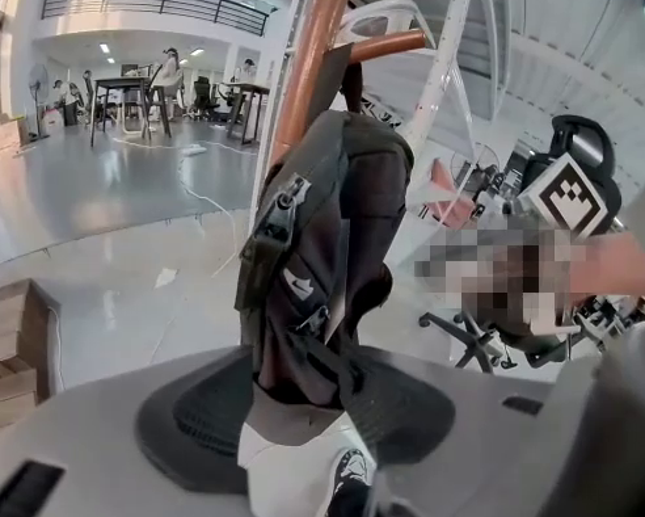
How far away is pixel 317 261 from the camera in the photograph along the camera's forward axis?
0.100 metres

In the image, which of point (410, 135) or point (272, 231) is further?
point (410, 135)

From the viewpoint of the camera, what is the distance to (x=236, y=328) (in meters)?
0.736

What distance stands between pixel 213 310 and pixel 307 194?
844 mm

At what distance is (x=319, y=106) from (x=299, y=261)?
0.145m

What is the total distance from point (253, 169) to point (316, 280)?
163.3 cm

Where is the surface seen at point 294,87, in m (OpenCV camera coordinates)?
(-0.020, -0.153, 0.141)

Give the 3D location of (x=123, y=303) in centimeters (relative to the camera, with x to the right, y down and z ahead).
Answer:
(-83.3, 20.6, 58.2)

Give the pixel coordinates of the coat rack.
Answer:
(320, 36)

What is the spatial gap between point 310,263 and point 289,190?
0.038 m

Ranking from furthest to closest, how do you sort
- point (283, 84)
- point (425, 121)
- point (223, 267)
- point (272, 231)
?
point (223, 267), point (283, 84), point (425, 121), point (272, 231)

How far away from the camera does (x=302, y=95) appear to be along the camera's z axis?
141 mm

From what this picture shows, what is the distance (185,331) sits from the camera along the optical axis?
2.101 feet

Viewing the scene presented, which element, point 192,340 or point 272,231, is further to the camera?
point 192,340

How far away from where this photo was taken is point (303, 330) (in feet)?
0.335

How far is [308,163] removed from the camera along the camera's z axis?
0.098 meters

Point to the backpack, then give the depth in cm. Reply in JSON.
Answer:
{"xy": [310, 257], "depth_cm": 9.8}

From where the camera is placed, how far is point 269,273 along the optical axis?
0.093 m

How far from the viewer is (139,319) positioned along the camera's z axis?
0.578 meters
